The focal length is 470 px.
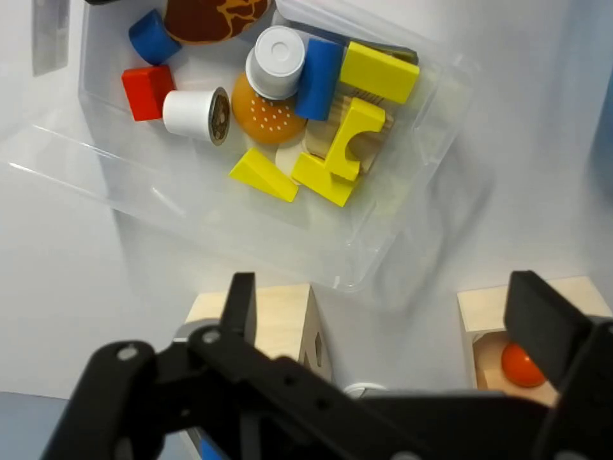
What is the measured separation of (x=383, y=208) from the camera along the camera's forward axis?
472mm

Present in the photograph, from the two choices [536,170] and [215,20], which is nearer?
[215,20]

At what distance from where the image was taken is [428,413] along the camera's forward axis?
91mm

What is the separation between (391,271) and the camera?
1.683 feet

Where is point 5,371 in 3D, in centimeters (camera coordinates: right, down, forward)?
(-45.6, 21.5, 70.1)

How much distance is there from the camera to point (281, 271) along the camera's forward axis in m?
0.532

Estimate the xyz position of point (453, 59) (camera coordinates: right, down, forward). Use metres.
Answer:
(0.121, -0.141, 0.391)

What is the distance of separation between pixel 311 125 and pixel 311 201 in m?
0.084

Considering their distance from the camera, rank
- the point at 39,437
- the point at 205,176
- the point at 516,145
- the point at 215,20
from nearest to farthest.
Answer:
the point at 215,20 < the point at 516,145 < the point at 205,176 < the point at 39,437

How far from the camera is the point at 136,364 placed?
10.3 centimetres

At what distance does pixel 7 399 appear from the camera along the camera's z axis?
0.720 meters

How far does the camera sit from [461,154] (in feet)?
1.420

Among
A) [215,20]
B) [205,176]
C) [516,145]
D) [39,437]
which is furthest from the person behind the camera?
[39,437]

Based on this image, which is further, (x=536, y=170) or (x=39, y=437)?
(x=39, y=437)

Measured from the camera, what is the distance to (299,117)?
0.415 metres

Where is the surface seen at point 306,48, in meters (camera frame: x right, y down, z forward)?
(0.000, -0.150, 0.388)

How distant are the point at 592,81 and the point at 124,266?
1.662 feet

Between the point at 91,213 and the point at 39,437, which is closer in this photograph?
the point at 91,213

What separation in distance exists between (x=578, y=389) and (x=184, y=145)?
423mm

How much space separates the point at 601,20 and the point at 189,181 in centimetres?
38.0

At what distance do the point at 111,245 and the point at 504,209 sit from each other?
427 mm

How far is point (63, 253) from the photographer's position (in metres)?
0.555

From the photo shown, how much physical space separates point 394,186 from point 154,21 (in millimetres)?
257
